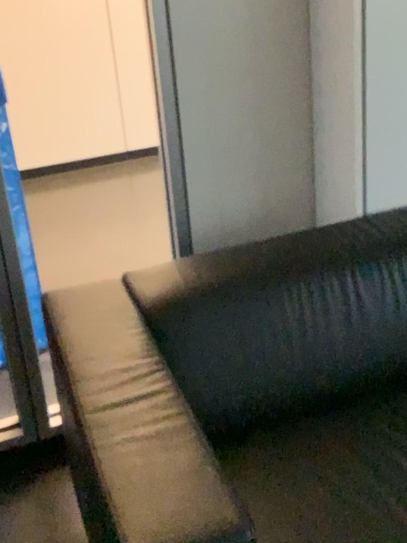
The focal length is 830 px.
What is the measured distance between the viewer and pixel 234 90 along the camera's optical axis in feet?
6.86

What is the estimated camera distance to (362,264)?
6.10 feet

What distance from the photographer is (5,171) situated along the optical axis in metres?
2.03

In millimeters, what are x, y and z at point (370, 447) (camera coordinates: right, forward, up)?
(331, 1666, -348)

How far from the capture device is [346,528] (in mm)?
1474

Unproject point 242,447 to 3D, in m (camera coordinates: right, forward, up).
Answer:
(0.08, 1.73, -0.36)

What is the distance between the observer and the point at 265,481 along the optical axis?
1608 millimetres

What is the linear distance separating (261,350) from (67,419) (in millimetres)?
431

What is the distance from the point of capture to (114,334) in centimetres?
167

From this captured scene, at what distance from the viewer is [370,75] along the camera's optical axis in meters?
1.92

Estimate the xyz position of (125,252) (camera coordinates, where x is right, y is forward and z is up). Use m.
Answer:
(-0.32, 3.53, 0.08)

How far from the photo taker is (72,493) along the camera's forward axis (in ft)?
6.51

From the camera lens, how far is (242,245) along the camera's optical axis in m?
2.22
